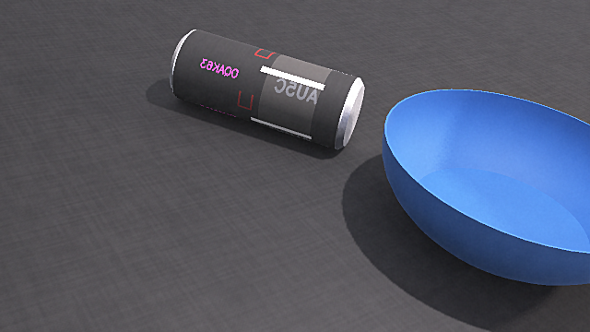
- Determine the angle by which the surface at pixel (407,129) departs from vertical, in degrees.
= 27
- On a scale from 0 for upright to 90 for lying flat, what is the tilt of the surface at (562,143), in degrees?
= 22
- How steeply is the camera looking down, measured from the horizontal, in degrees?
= 33
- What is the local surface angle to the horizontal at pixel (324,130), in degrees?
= 82
